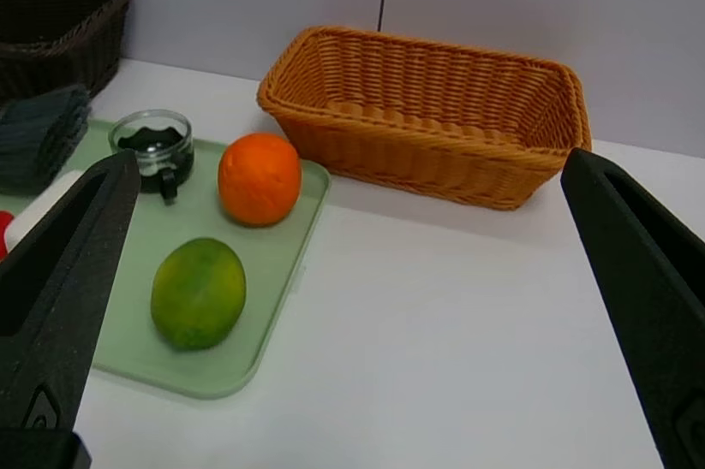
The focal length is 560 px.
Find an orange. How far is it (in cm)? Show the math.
Position in the image: (259, 163)
Endpoints: (259, 133), (259, 225)
Size in the image = 225 − 133 = 92 px
True size ≈ 7.8 cm
Distance = focal length × true size ÷ size in the image = 560 × 7.8 ÷ 92 = 47.5 cm
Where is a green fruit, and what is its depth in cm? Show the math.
Position in the image: (199, 284)
Endpoints: (198, 239), (198, 348)
Size in the image = 348 − 239 = 109 px
True size ≈ 7.5 cm
Distance = focal length × true size ÷ size in the image = 560 × 7.5 ÷ 109 = 38.5 cm
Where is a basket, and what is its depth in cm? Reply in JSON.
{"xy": [427, 113], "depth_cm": 63.0}
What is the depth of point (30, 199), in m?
0.509
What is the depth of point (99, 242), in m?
0.103
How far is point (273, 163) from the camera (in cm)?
45.7
